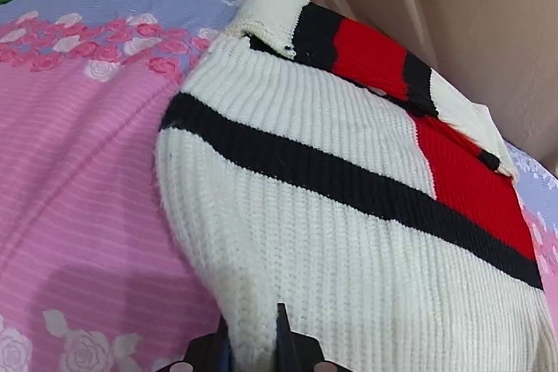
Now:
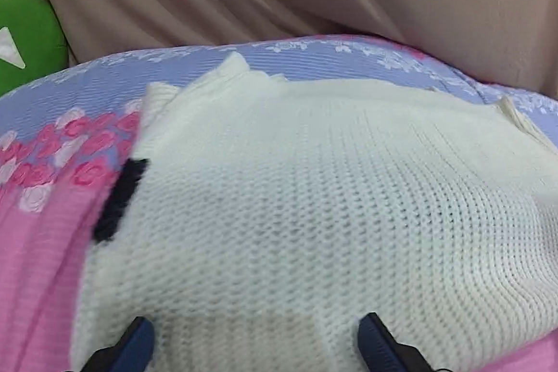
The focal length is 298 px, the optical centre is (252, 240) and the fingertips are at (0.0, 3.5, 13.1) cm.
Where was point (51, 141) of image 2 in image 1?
[122, 32]
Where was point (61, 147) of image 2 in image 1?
[132, 40]
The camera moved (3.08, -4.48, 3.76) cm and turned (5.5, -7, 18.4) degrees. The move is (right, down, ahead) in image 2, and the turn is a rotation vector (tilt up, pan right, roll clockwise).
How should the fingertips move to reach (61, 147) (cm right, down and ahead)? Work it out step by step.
Same point in image 1: (132, 40)
Lens distortion: significant, but it mostly cancels in the depth
Without the rotation = (132, 40) rotated by (-5.5, 7, -18.4) degrees = (130, 124)
Shift in x = 130 − 61 = 69 px
Pixels from centre = 130 − 252 = -122 px
Depth = (focal length × move right − pixels from centre × move ahead) ÷ shift = (298 × 3.08 − (-122) × 3.76) ÷ 69 = (917.84 − (-458.72)) ÷ 69 = 1376.56 ÷ 69 = 20.0 cm
Right of the camera ≈ -15.8 cm
Down from the camera ≈ -7.6 cm
From the fingertips = (right, down, depth) − fingertips = (-15.8, -7.6, 20.0) − (0.0, 3.5, 13.1) = (-15.8, -11.1, 6.9) cm
Between the fingers? no
